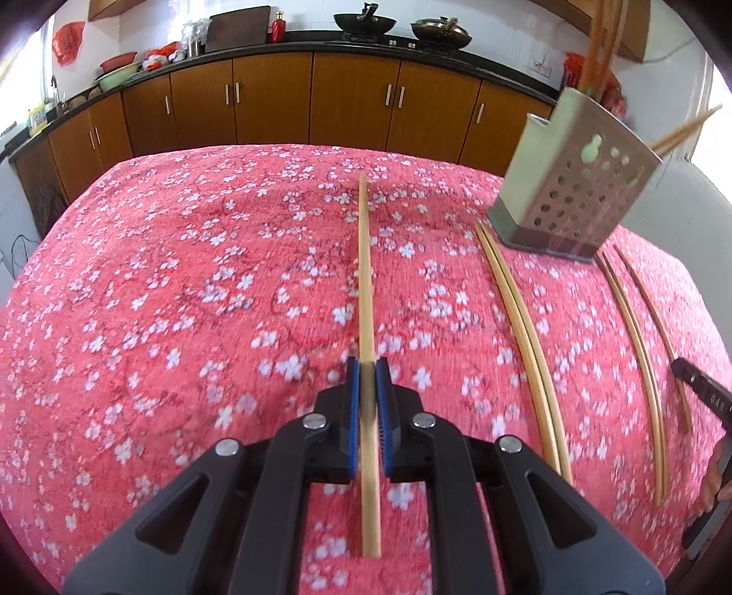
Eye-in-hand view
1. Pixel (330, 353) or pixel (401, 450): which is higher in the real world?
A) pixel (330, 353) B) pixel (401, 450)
B
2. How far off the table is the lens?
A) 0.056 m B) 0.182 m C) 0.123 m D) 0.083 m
C
